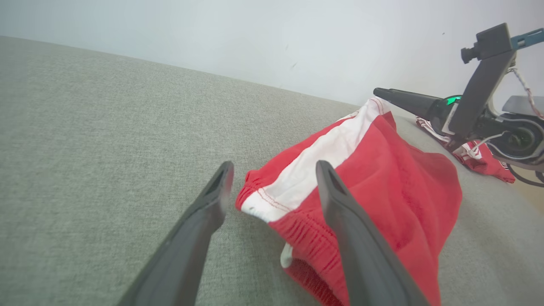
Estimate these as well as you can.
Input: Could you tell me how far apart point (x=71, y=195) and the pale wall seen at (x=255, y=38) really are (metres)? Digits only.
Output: 0.436
